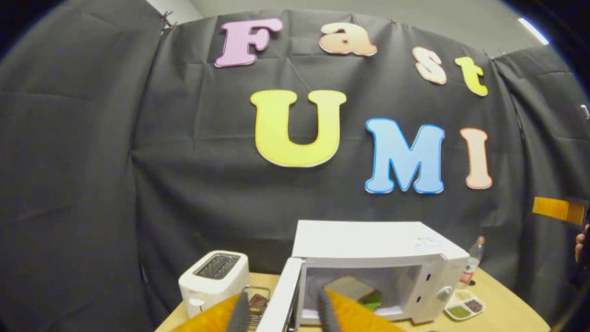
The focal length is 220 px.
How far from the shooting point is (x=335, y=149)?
77.7cm

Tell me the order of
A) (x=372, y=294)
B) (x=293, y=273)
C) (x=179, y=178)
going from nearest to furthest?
(x=293, y=273), (x=372, y=294), (x=179, y=178)

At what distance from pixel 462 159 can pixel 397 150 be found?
35.1 cm

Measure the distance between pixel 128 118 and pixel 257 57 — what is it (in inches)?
23.68

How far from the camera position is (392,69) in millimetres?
794

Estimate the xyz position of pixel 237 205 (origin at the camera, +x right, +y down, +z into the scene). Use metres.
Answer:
(-0.201, 0.154, 0.740)

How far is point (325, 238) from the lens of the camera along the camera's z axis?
0.52 metres

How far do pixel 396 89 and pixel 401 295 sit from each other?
84.9 centimetres

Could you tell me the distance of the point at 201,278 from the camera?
416 mm

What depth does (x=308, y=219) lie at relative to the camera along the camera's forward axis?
756 mm

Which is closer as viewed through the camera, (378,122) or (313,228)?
(313,228)

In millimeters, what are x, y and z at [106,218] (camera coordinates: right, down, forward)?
(-680, 186, 556)

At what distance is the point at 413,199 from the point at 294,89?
673 mm

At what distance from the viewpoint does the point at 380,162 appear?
788mm

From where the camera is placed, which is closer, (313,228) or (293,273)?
(293,273)

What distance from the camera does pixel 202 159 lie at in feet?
2.46

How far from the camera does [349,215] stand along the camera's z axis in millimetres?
778

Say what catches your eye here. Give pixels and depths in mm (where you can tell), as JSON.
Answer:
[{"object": "toaster", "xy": [214, 274], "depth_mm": 445}, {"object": "white microwave", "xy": [382, 245], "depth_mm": 460}, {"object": "sandwich", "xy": [364, 291], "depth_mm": 522}, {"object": "table", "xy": [516, 327]}]
